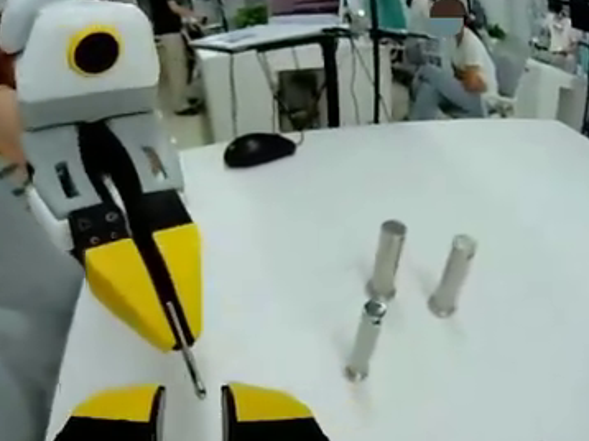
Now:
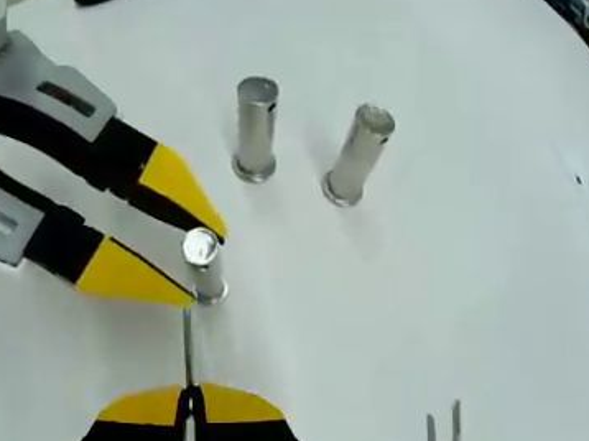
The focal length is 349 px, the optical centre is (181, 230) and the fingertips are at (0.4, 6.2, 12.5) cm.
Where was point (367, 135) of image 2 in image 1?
[459, 257]
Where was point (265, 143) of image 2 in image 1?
[391, 273]
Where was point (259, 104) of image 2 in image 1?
[395, 237]
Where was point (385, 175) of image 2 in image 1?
[470, 295]
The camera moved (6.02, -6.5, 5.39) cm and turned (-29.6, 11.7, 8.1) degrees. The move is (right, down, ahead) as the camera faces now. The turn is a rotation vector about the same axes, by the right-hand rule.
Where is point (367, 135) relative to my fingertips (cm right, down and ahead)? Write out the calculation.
In image 1: (459, 257)
Lens distortion: too large to triangulate
Depth ~ 13.7 cm
Right of the camera ~ 8.4 cm
Down from the camera ~ -4.3 cm
From the fingertips = (right, down, depth) - fingertips = (8.4, -4.3, 13.7) - (0.4, 6.2, 12.5) = (8.0, -10.5, 1.2) cm
Between the fingers? no
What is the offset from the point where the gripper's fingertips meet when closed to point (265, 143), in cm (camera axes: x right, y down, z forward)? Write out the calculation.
In image 1: (391, 273)
Lens distortion: large, but it mostly cancels out here
Corrected for the turn = (391, 273) rotated by (29.6, -11.7, -8.1) degrees = (308, 64)
Parallax in y = 64 - 143 = -79 px
Pixels from centre = 64 - 230 = -166 px
Depth = (focal length * move down - pixels from centre * move ahead) / parallax = (349 * (-6.5) - (-166) * 5.39) / (-79) = (-2268.5 - (-894.74)) / (-79) = -1373.76 / (-79) = 17.4 cm
Right of the camera ~ 4.4 cm
Down from the camera ~ -4.6 cm
From the fingertips = (right, down, depth) - fingertips = (4.4, -4.6, 17.4) - (0.4, 6.2, 12.5) = (4.0, -10.8, 4.9) cm
Between the fingers? no
